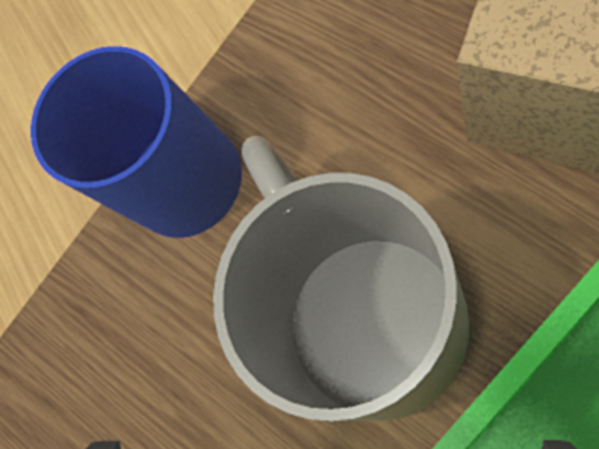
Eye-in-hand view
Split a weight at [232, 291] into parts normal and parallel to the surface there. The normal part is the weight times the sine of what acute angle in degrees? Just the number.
0
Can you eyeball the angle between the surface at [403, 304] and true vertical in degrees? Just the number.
90
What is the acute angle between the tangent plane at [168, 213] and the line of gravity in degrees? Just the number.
0
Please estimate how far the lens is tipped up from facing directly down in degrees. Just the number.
22
